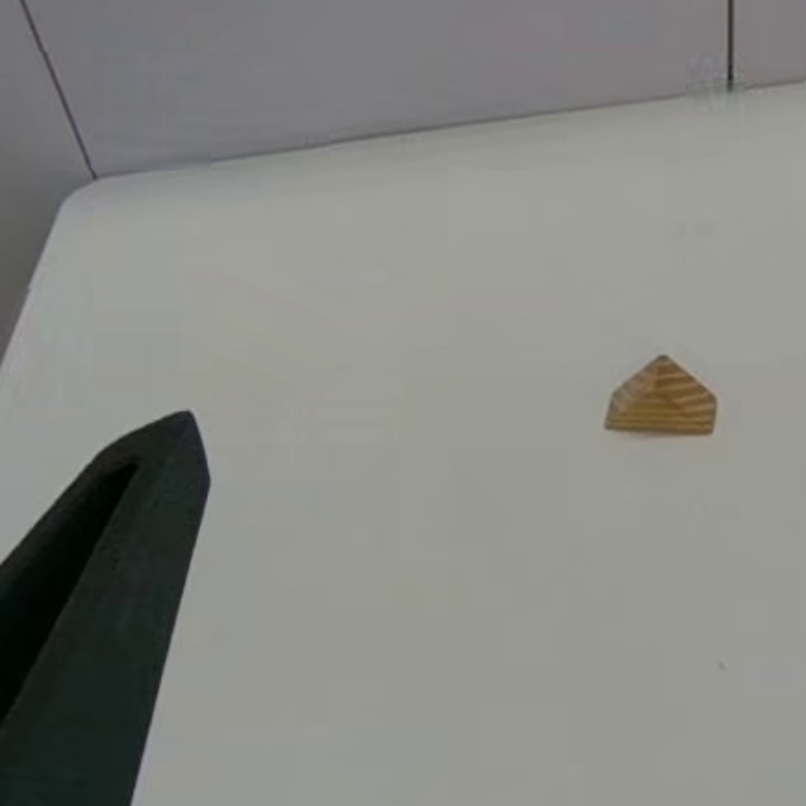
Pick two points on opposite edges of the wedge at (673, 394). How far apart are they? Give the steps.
Real size ≈ 4.5 cm
Edge pixels: (613, 392), (715, 397)
Apparent size = √((715 − 613)² + (397 − 392)²) = 102 px
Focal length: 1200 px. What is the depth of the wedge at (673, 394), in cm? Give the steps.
Depth = focal length × real size ÷ apparent size = 1200 × 4.5 ÷ 102 = 52.9 cm
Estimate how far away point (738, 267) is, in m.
0.614
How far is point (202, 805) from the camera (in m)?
0.416
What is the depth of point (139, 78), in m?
0.691
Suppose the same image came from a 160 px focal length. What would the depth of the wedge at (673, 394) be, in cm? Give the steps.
Depth = focal length × real size ÷ apparent size = 160 × 4.5 ÷ 102 = 7.1 cm
